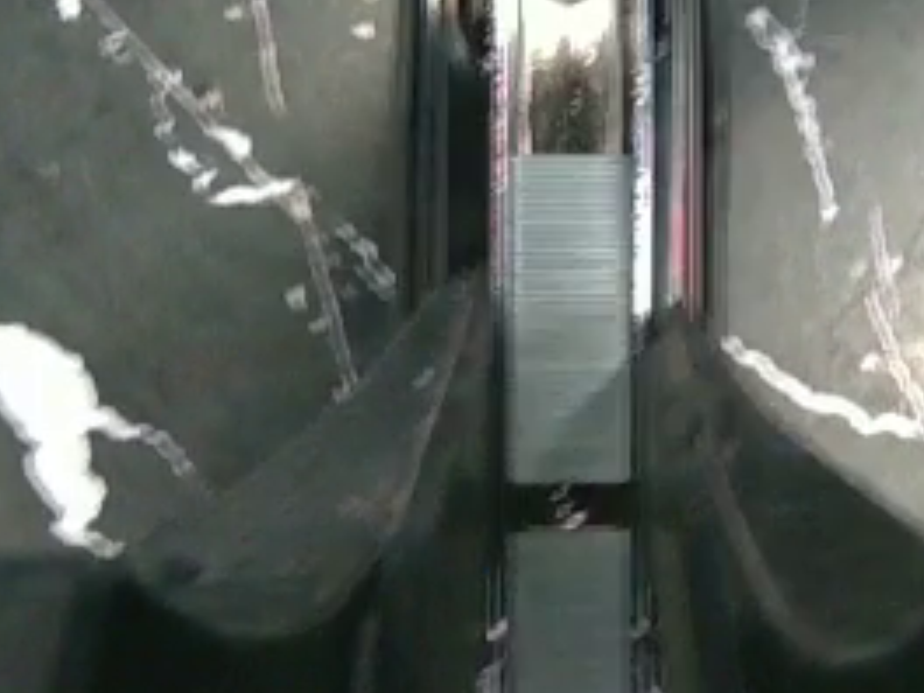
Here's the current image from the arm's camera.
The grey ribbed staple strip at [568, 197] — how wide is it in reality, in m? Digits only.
0.011
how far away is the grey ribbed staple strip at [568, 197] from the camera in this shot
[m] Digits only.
0.132
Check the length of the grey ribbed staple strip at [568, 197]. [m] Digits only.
0.031
